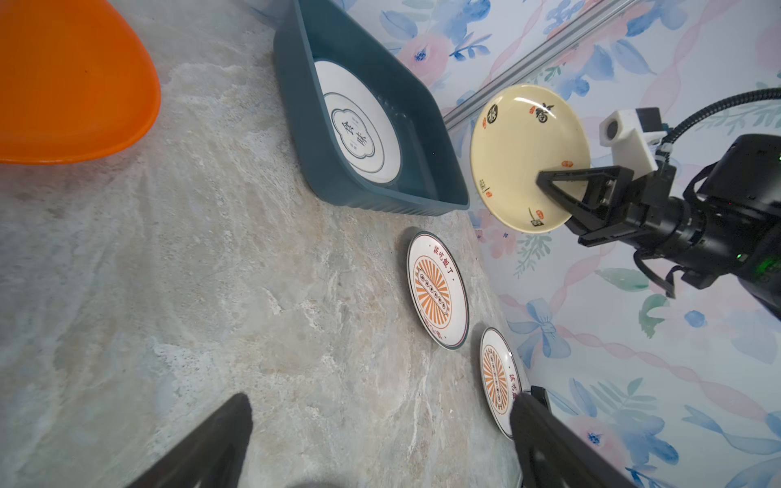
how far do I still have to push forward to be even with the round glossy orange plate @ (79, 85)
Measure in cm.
15.0cm.
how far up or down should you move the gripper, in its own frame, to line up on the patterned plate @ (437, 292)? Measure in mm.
Go 174mm down.
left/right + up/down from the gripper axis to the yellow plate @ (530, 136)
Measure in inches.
Move the gripper 6.8in to the right and 2.2in up.
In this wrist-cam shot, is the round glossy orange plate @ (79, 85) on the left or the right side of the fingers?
Left, that's it.
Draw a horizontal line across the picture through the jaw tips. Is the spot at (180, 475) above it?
No.
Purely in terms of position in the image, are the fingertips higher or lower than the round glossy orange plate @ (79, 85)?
The fingertips are lower in the image.
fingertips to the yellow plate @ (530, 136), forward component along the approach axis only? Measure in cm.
Estimated 27.6cm.
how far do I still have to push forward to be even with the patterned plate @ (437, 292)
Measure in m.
0.314m more.
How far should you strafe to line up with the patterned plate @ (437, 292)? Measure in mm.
Just about 93mm to the right.
